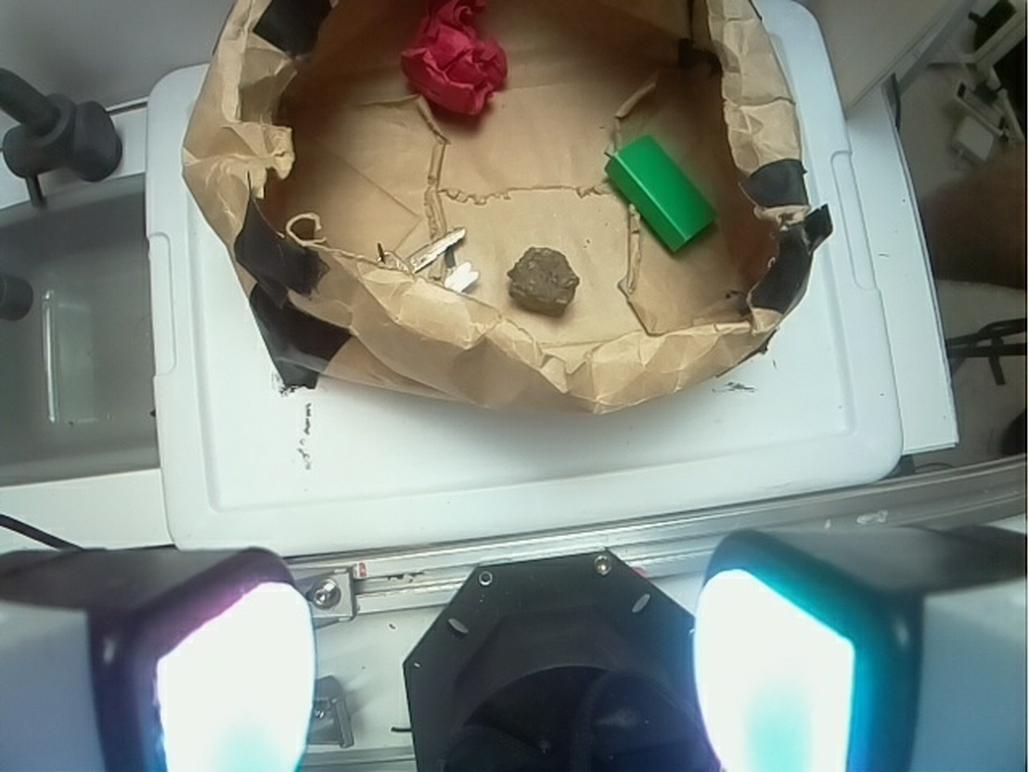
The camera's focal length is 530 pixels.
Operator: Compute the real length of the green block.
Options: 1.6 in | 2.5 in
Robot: 2.5 in
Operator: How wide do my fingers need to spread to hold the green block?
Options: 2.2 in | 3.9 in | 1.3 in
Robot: 1.3 in
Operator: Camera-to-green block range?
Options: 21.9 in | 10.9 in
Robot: 10.9 in
